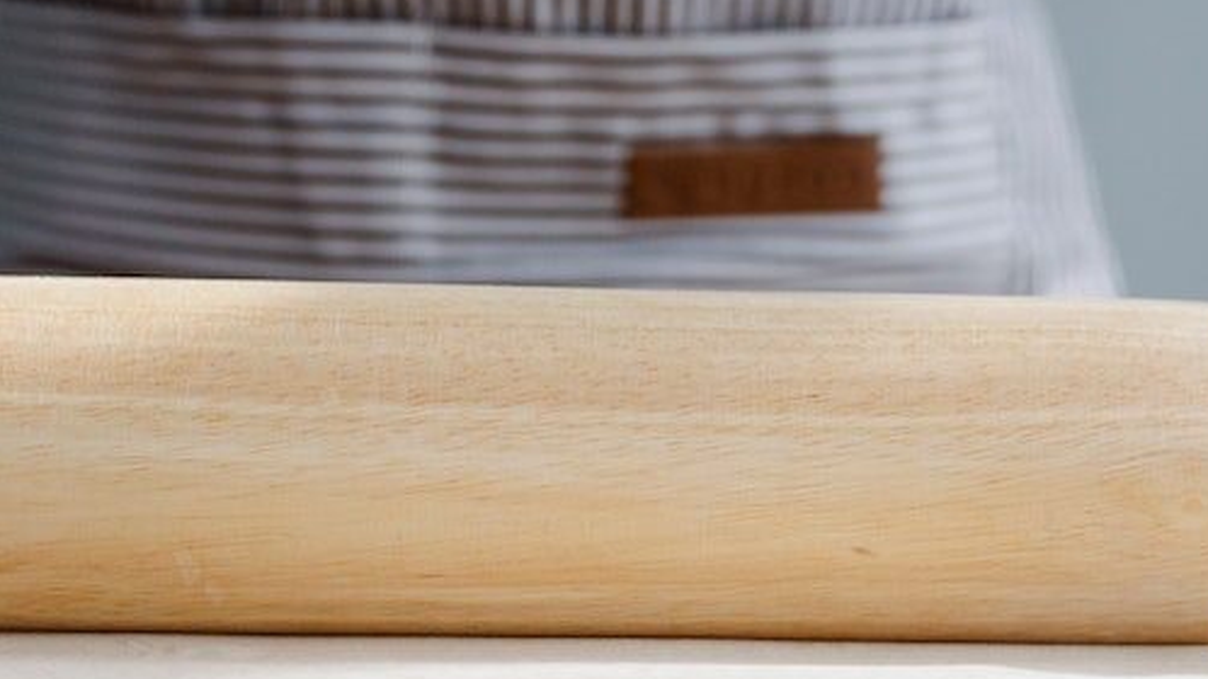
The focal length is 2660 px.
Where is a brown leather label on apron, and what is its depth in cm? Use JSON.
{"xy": [750, 175], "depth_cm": 61.0}
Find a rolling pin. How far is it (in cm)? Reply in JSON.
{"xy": [491, 464], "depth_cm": 45.2}
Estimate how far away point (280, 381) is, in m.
0.454
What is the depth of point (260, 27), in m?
0.607
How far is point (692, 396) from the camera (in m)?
0.458
